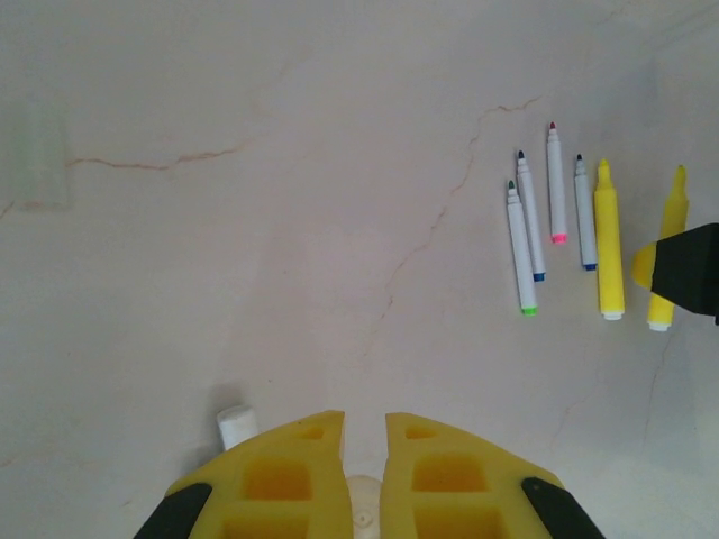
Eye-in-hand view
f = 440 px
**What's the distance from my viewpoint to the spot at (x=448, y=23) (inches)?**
10.9

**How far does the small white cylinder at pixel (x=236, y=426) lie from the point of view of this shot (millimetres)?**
176

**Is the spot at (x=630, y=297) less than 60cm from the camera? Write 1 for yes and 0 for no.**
1

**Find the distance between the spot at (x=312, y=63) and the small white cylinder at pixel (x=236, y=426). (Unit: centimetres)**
17.6

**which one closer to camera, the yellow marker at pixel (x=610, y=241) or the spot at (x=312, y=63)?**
spot at (x=312, y=63)

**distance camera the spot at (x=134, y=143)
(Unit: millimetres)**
178

